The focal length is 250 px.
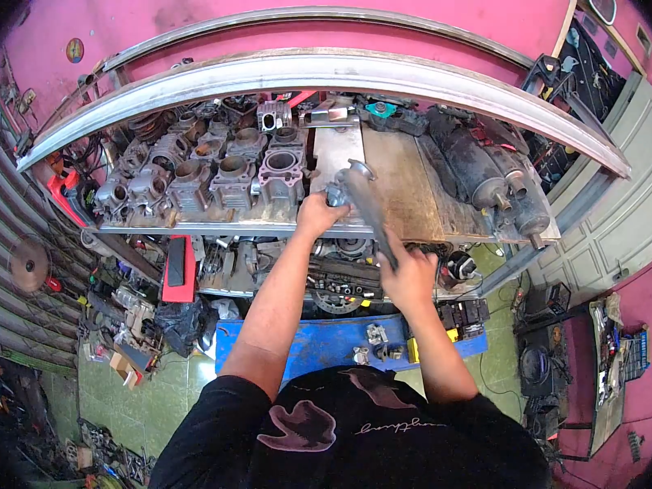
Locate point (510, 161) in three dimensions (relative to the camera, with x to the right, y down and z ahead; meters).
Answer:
(0.492, -0.224, 0.512)

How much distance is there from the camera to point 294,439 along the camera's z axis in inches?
8.50

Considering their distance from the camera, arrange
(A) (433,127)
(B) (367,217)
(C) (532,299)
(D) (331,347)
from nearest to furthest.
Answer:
(B) (367,217)
(A) (433,127)
(D) (331,347)
(C) (532,299)

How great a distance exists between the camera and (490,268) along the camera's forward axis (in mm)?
1548

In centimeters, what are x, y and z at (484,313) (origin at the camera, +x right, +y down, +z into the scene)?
(70.0, 30.6, 92.2)

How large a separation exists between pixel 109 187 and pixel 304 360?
94.4cm

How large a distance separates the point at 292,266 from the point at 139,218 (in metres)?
0.497

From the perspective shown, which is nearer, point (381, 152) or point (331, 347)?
point (381, 152)

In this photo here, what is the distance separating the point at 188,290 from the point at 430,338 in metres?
1.012

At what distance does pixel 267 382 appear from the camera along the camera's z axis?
0.316 meters

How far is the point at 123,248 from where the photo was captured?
79.0cm

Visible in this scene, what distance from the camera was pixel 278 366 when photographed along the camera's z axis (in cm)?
35.4

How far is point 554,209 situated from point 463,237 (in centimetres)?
139.2

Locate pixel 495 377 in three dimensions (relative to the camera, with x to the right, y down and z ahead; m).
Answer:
(1.119, 0.883, 1.204)

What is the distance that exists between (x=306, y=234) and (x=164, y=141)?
0.528 m

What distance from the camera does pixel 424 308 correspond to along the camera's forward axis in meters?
0.376

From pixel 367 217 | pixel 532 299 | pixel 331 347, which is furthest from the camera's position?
pixel 532 299

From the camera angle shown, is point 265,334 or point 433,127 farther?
point 433,127

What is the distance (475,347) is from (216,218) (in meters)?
1.153

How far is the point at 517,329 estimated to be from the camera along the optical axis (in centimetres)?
129.6

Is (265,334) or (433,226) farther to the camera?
(433,226)

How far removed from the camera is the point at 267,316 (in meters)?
0.386

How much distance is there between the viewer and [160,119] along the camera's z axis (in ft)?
2.195
